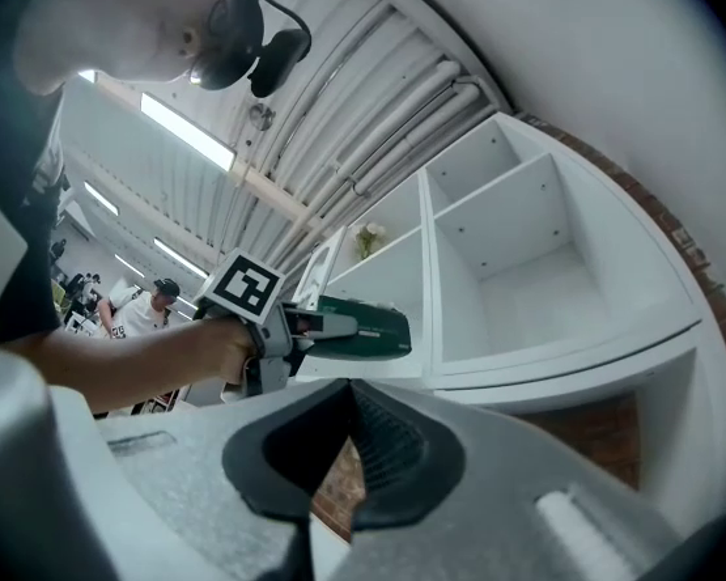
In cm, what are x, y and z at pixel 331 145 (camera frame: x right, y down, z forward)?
(-26.6, -127.3, 147.0)

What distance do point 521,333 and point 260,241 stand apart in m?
3.180

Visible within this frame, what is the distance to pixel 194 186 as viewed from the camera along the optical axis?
1979mm

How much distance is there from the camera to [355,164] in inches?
48.08

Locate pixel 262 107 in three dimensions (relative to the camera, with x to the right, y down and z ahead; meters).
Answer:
(-0.639, -1.170, 0.878)

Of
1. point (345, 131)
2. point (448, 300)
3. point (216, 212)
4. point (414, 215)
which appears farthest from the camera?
point (216, 212)

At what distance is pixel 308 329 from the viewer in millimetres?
225

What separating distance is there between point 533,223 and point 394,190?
1.631 feet

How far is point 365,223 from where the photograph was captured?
851 mm

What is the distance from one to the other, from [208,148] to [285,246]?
124.2cm

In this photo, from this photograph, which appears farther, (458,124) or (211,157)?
(211,157)

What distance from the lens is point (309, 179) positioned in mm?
1786

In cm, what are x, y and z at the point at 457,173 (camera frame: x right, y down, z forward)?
(32.6, -39.3, 57.4)

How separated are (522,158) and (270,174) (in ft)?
7.242

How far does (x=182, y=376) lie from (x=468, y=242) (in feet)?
1.843

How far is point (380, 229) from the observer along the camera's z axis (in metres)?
0.759

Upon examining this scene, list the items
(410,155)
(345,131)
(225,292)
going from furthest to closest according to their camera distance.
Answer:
(345,131), (410,155), (225,292)

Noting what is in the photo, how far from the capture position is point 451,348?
0.885 feet

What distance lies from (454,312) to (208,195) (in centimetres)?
319.5

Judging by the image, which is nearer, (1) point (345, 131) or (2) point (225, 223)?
(1) point (345, 131)

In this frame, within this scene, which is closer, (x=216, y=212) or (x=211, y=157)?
(x=211, y=157)

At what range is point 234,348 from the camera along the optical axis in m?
0.177

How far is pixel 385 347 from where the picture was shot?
0.936ft
